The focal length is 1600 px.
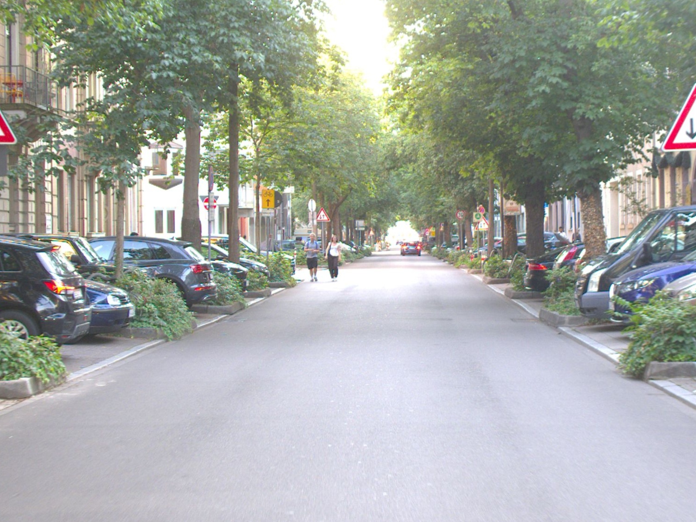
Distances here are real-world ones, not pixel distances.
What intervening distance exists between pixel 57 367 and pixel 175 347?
7.10 meters

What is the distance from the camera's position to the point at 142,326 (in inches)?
1003

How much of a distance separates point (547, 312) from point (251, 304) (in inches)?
272

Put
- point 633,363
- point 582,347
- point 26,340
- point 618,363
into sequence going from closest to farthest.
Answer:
point 26,340 → point 633,363 → point 618,363 → point 582,347

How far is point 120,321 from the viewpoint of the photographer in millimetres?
23703

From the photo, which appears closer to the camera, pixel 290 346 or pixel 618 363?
pixel 618 363

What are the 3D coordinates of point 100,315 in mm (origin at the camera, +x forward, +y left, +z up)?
(20682, 3206, -698)

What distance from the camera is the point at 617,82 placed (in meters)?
30.4

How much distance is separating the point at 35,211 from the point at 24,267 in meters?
23.5

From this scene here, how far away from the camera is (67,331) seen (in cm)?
2007

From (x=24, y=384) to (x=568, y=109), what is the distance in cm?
1683

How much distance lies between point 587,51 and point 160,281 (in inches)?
356

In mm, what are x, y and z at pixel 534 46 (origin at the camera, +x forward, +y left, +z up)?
(29502, -3447, 3927)

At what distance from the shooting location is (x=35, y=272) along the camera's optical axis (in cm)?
2012

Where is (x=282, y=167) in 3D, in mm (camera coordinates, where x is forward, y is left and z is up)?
(52505, 2139, 3061)

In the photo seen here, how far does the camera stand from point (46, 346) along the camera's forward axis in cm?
1744

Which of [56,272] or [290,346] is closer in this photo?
[56,272]

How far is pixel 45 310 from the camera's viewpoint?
2033cm

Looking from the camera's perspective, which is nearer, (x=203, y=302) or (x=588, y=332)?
(x=588, y=332)

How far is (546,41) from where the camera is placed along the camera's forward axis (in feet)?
97.2

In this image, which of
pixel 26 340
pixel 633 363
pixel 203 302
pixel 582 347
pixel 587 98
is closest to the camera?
pixel 26 340

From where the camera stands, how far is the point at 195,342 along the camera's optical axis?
2547 centimetres

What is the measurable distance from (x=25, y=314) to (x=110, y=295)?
141 inches
